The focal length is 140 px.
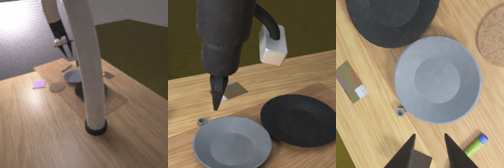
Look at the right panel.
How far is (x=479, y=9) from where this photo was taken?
0.204 meters

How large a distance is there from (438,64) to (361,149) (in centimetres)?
29.1

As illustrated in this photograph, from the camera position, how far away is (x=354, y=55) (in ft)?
0.972

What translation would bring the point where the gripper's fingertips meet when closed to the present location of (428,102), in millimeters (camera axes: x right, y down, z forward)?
(7, -14, 129)

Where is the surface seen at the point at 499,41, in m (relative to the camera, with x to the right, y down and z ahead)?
(0.121, -0.066, 0.201)

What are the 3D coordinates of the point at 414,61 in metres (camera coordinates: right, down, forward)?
(-0.010, -0.040, 0.245)

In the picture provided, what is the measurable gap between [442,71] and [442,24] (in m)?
0.078

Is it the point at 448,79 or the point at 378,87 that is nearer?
the point at 448,79

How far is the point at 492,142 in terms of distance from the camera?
0.783 ft

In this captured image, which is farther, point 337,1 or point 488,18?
point 337,1

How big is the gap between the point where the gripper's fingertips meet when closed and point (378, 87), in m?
0.198

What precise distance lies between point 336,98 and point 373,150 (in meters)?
0.155

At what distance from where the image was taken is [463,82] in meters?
0.227

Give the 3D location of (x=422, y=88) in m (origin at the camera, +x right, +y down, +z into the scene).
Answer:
(0.005, 0.009, 0.256)

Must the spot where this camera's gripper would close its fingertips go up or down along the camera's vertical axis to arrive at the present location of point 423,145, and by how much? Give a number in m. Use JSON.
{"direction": "down", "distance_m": 0.082}

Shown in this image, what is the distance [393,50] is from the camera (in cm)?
26.3

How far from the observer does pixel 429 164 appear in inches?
10.64

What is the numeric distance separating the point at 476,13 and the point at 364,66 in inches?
9.32

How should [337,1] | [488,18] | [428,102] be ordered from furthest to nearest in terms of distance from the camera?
[337,1], [428,102], [488,18]

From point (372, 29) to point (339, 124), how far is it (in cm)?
25.2

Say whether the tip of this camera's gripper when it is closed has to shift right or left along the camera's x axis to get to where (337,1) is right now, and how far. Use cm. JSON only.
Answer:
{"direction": "left", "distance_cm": 17.3}

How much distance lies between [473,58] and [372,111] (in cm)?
24.1

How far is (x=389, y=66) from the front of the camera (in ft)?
0.896

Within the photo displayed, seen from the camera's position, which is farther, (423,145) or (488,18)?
(423,145)

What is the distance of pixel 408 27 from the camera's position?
0.773ft

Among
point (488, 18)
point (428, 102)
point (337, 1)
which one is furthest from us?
point (337, 1)

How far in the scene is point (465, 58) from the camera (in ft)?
0.684
